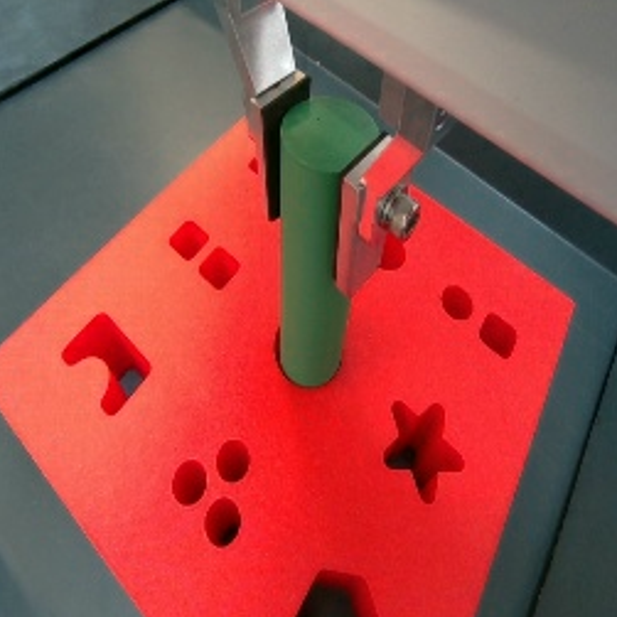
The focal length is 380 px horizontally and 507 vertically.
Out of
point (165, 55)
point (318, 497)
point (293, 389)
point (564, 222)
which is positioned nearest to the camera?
point (318, 497)

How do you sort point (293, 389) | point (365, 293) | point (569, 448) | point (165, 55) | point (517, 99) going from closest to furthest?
point (517, 99) < point (293, 389) < point (365, 293) < point (569, 448) < point (165, 55)

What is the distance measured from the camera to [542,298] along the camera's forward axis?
0.224m

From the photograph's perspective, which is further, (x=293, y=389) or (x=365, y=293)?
(x=365, y=293)

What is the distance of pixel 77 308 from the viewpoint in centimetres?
20.0

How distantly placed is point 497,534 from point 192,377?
150 mm

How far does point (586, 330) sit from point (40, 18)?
1.663ft

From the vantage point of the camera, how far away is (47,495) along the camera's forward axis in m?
0.208

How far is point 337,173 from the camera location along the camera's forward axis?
0.382ft

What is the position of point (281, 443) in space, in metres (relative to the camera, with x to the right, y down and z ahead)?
(-0.013, 0.047, 0.178)

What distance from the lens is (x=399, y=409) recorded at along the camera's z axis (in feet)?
0.639

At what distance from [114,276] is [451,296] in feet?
0.632

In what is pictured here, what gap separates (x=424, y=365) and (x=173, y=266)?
0.143 meters

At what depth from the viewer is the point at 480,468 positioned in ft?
0.590

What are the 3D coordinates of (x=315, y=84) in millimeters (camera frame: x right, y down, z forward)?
(7, -165, 374)

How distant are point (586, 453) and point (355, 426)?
0.155 m

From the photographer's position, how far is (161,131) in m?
0.335

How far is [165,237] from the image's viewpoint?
224mm

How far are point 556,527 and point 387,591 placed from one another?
5.00 inches

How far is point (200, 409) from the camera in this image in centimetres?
18.2

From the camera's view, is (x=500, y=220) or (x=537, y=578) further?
(x=500, y=220)

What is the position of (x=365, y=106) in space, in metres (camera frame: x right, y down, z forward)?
(0.054, -0.144, 0.365)

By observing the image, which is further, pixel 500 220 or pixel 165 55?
pixel 165 55
